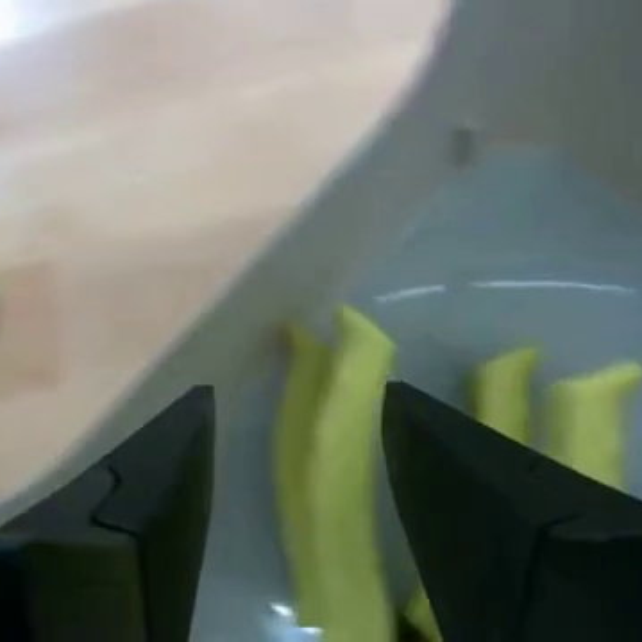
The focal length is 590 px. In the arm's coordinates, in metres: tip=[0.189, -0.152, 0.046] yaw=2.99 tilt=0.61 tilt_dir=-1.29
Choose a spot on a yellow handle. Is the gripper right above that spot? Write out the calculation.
Yellow handle: pixel (338, 453)
Where the gripper would land: (331, 420)
Offset right in the image ≈ 0.002 m
Offset up in the image ≈ -0.007 m
Image right, in the arm's axes = (cos(yaw), sin(yaw)) = (cos(2.99), sin(2.99)) = (-0.989, 0.151)
Image up, in the arm's axes = (-sin(yaw), cos(yaw)) = (-0.151, -0.989)
Move = offset right * image right + offset up * image up = 0.002 * (-0.989, 0.151) + (-0.007) * (-0.151, -0.989) = (-0.001, 0.007) m
Goal = tip + move = (0.189, -0.152) + (-0.001, 0.007) = (0.188, -0.145) m
Length of the move = sqrt((-0.001)^2 + 0.007^2) = 0.007 m
Lined up (within 0.02 m)? 0.007 < 0.02, so yes
